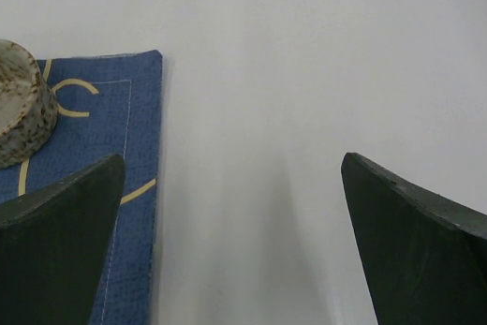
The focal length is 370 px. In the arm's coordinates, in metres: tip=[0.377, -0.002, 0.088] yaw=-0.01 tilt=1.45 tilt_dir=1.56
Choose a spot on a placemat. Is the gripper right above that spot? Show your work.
Placemat: pixel (108, 96)
Where the gripper would land: (230, 217)
Gap right in the picture ≈ -0.083 m
Gap up in the picture ≈ 0.078 m
Picture right, in the arm's axes = (cos(yaw), sin(yaw)) = (cos(-0.01), sin(-0.01)) = (1.000, -0.010)
Picture up, in the arm's axes = (-sin(yaw), cos(yaw)) = (0.010, 1.000)
Move = gap right · picture right + gap up · picture up = -0.083 · (1.000, -0.010) + 0.078 · (0.010, 1.000) = (-0.082, 0.079) m
New position = tip + move = (0.377, -0.002) + (-0.082, 0.079) = (0.295, 0.077) m
Length of the move = √((-0.082)² + 0.079²) = 0.114 m
Lined up (within 0.02 m)? 0.114 ≥ 0.02, so no
